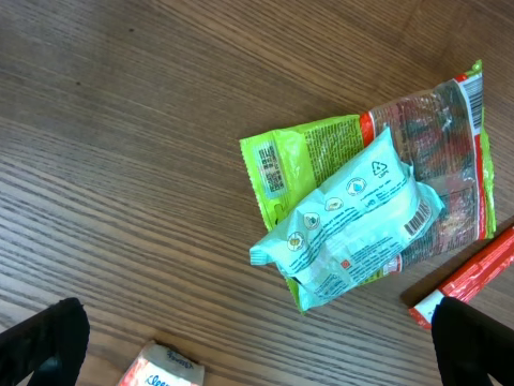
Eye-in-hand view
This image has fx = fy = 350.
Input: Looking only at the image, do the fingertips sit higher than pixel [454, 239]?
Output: No
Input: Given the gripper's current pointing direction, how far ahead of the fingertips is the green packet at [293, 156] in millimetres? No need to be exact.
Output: 151 millimeters
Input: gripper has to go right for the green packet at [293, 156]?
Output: Yes
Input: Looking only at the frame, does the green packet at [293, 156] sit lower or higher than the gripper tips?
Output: Higher
